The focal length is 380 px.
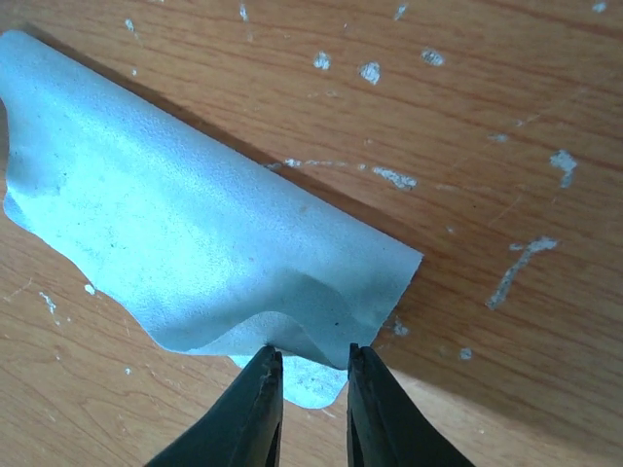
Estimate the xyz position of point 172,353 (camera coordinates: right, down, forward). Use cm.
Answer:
(-4.8, 4.2, 13.1)

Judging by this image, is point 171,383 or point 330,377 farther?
point 171,383

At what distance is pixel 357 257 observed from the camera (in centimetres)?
9.3

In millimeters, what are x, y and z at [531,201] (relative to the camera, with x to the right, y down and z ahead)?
(47, -6, 81)

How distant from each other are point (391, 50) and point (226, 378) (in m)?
0.108

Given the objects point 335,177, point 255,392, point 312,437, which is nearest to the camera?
point 255,392

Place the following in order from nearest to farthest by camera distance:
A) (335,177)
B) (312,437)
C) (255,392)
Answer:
(255,392), (335,177), (312,437)

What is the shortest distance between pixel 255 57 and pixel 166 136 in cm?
3.2

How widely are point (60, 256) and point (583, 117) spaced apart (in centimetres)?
16.4

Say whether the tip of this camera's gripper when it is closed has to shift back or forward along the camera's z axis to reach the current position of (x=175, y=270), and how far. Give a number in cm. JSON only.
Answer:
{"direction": "forward", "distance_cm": 2.2}

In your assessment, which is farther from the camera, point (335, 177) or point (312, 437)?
point (312, 437)

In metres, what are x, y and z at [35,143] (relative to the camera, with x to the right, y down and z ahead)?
(-0.092, -0.029, 0.126)

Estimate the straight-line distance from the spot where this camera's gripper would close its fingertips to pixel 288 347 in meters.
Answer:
0.013

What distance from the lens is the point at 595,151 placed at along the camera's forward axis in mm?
75

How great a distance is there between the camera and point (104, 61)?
0.113 metres

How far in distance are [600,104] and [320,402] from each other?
10.0 cm

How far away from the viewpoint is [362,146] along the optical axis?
0.300 ft

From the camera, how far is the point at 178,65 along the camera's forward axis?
4.10 inches

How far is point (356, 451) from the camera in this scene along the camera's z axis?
0.081 m

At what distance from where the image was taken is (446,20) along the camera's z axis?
0.079 meters

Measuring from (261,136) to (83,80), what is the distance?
58 millimetres

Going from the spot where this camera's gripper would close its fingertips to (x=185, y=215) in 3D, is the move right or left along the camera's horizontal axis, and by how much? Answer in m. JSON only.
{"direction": "left", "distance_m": 0.038}

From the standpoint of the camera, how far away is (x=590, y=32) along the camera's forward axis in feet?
0.233

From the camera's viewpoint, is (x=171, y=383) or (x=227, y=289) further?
(x=171, y=383)

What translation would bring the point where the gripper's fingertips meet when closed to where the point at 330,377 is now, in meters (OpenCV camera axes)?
(0.004, 0.009, 0.012)

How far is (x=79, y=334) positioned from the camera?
5.81 inches
